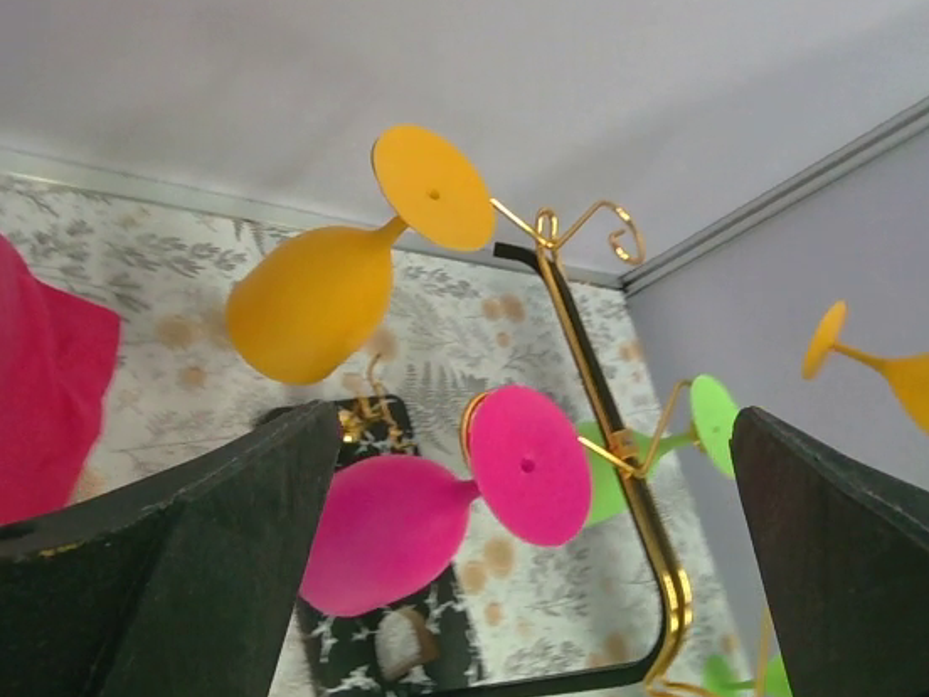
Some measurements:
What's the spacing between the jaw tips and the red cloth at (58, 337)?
41.8 centimetres
